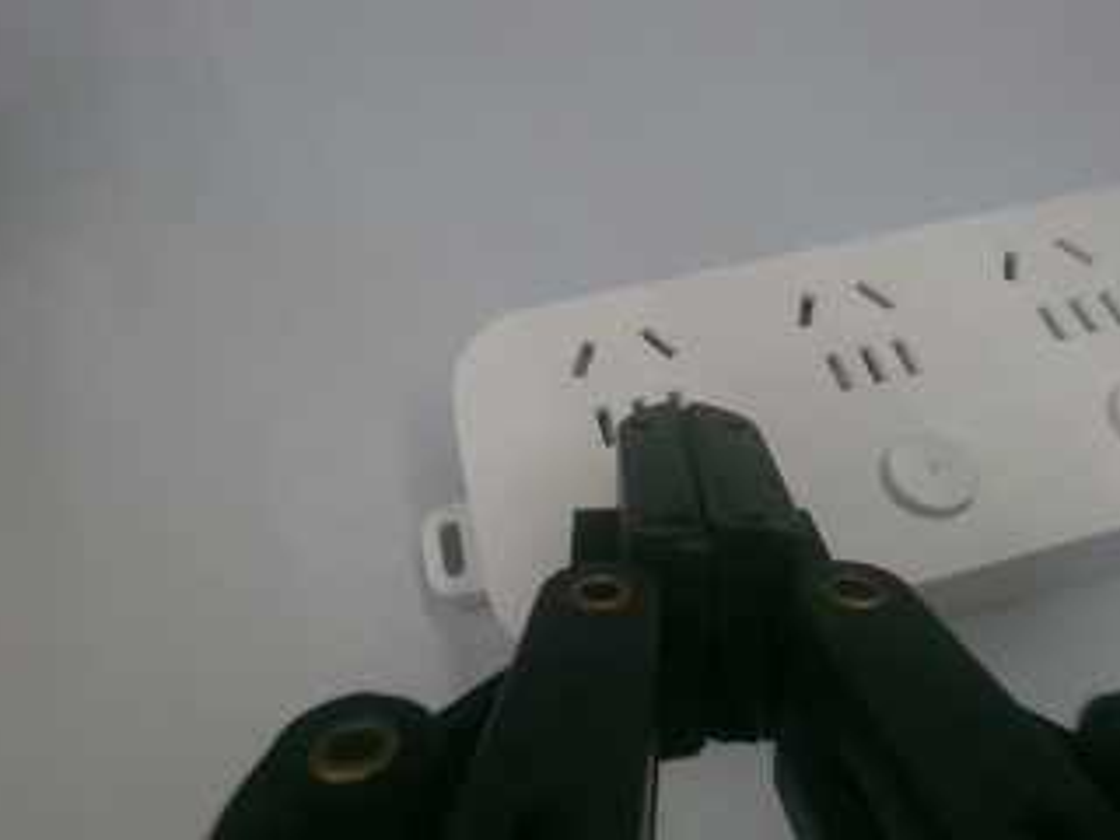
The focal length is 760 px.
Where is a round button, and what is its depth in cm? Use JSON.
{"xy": [929, 474], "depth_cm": 12.2}
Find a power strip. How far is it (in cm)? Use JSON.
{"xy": [1037, 379], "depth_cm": 13.2}
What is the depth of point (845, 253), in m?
0.15
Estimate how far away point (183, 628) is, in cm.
14.4
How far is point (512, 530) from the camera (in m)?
0.12
